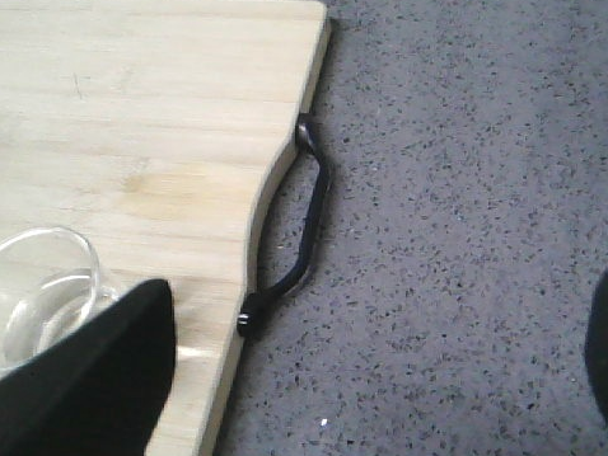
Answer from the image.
**The cup: left or right of the hand?**
left

**Figure out whether the black handle @ (x=256, y=304) lies left or right of the hand.**
left

**Along the gripper's pointing direction, how far is the fingertip plane from the cup? Roughly is fine.**
13cm

